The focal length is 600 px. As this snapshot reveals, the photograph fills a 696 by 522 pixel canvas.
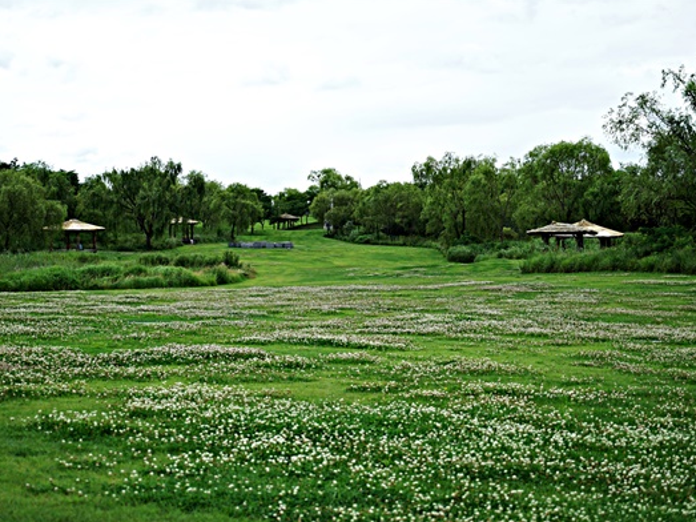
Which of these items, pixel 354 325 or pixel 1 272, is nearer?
pixel 354 325

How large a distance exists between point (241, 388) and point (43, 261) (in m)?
42.7

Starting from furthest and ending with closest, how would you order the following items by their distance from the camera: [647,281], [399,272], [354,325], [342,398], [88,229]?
[88,229], [399,272], [647,281], [354,325], [342,398]

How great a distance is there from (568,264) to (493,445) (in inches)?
1715

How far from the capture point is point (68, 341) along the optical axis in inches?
692

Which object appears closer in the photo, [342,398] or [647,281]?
[342,398]

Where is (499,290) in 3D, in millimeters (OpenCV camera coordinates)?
(9068, 1794, 36144)

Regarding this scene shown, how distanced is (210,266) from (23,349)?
3845cm

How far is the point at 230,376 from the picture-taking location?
45.0 feet

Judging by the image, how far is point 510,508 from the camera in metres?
7.19

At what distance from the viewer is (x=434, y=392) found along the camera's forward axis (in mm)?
12424

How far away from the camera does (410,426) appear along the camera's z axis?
10.2m

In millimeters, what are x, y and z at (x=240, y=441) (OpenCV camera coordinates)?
(-1655, 2770, 9288)

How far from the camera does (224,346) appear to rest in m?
17.0

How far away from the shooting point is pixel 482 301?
3093 cm

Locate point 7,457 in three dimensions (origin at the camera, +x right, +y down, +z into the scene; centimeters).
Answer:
(-470, 271, 835)

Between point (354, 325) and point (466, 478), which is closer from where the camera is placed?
point (466, 478)

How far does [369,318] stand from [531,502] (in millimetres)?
17373

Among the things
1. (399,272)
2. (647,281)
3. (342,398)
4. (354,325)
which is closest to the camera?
(342,398)

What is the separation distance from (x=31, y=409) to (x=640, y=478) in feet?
32.0

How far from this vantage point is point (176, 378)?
13.3 metres

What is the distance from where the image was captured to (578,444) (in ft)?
31.3

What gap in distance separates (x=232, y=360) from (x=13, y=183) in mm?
61496
